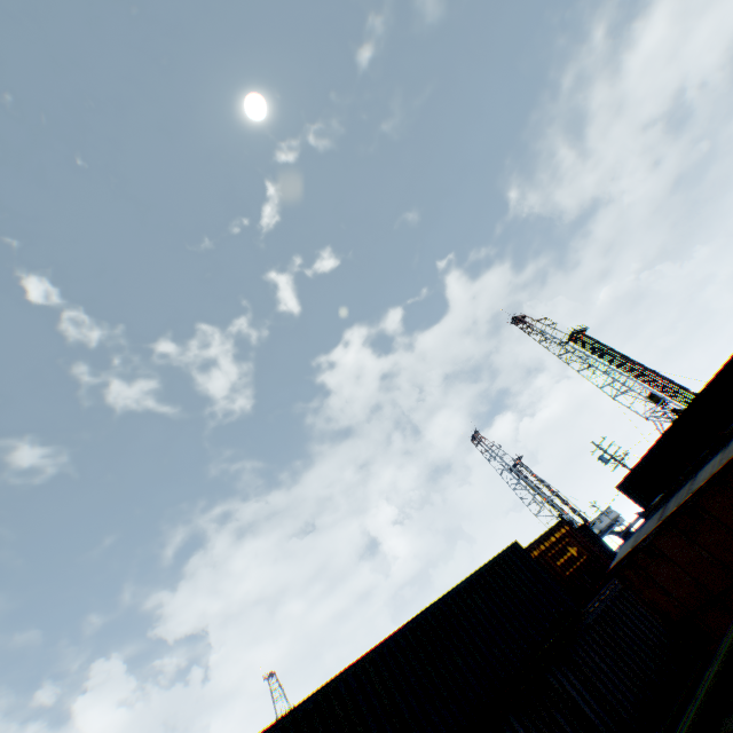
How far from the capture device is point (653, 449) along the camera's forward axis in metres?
23.3

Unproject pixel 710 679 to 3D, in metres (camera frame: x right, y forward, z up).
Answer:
(2.29, 2.44, -2.08)

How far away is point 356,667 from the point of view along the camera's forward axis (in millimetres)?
10258

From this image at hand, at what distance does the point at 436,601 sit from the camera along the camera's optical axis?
12.0 m

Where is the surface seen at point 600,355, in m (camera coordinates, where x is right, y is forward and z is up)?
(34.55, 54.06, 1.60)

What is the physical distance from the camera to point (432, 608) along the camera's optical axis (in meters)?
11.8

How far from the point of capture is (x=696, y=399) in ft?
68.7

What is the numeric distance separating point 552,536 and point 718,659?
1776 centimetres

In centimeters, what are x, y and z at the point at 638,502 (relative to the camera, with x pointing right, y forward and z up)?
(1829, 2464, -912)

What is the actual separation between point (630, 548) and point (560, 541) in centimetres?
849

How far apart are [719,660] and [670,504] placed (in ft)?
29.8

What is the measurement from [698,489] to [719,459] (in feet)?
2.76

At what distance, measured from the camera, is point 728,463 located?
26.2 ft

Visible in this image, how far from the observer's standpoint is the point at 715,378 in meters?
20.1

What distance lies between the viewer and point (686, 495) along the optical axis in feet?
29.1

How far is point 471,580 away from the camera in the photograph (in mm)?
12781
